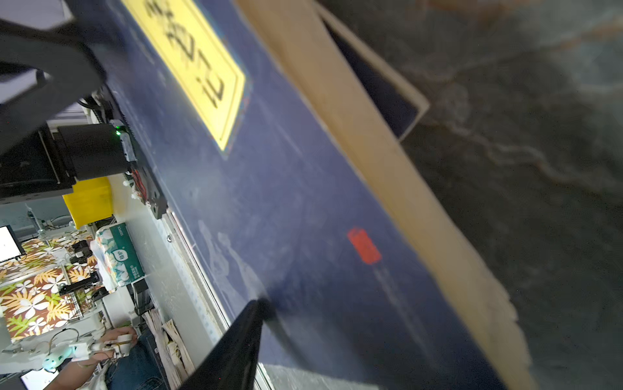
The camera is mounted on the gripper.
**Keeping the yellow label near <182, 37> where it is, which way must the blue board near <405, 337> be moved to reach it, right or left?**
Left

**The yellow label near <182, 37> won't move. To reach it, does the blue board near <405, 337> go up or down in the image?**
Up

